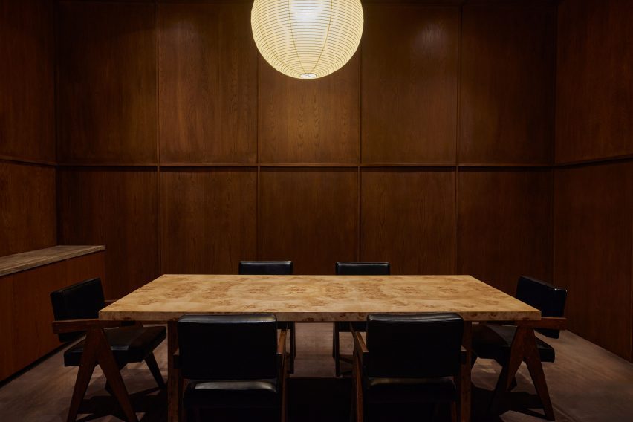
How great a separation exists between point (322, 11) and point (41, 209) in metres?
3.46

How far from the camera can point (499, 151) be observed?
429 cm

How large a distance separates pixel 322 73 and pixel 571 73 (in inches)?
120

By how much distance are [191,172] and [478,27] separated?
3.37 meters

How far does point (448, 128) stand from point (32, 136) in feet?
13.4

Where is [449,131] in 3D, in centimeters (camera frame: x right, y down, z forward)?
(141, -84, 427)

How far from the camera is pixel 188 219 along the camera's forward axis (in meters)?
4.27

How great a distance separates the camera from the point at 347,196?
4.29 metres

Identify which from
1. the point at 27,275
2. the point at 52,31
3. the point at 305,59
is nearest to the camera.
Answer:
the point at 305,59

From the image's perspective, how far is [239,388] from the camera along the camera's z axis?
1832mm

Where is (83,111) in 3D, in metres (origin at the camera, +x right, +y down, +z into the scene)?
(-2.42, -1.03, 4.20)

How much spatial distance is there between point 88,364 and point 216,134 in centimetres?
260

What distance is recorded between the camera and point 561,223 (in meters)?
4.18

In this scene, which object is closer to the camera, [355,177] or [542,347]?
[542,347]

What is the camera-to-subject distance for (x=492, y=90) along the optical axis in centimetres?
425

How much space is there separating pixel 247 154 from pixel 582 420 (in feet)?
11.5

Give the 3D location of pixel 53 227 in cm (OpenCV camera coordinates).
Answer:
(-270, 17, 415)

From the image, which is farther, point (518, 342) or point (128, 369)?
point (128, 369)

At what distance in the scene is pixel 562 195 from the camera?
4.17m

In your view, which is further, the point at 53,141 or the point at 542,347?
the point at 53,141

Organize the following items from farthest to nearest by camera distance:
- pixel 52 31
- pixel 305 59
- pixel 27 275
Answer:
1. pixel 52 31
2. pixel 27 275
3. pixel 305 59

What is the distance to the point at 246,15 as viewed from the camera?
4.18 m

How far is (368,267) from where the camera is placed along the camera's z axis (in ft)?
10.4
